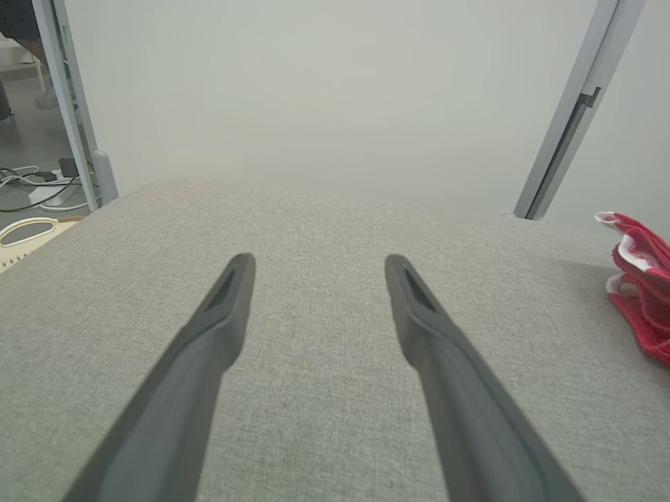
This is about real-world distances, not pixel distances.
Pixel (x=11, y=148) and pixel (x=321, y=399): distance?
about 194.8 cm
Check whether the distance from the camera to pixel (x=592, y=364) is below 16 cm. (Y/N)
N
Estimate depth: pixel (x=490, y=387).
about 6.6 cm
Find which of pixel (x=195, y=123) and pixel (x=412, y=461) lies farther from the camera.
pixel (x=195, y=123)
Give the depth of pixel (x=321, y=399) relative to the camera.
about 20.2 cm
